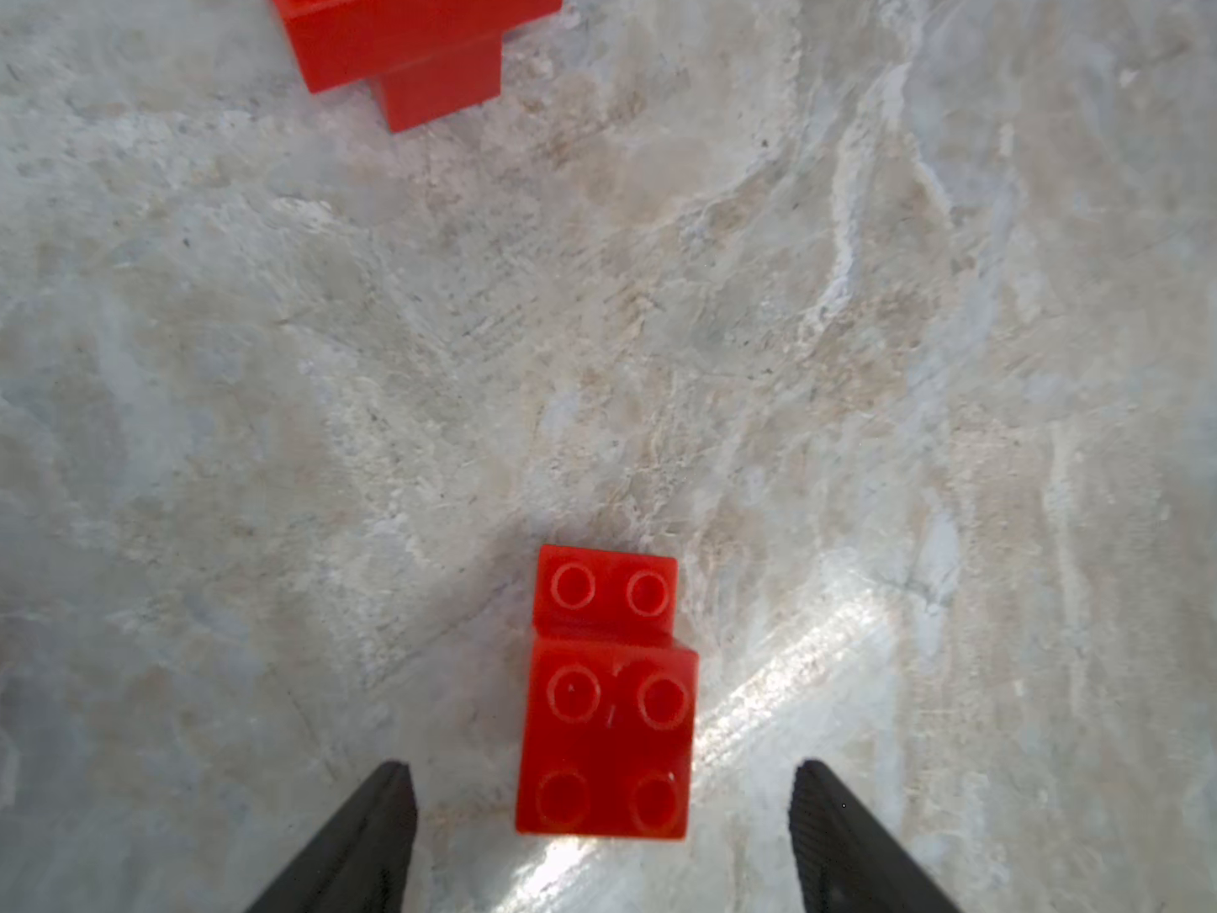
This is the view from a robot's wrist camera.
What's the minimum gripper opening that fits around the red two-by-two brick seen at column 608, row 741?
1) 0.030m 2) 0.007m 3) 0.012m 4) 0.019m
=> 1
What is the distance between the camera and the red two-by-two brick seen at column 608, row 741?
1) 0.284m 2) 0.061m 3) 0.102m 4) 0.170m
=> 3
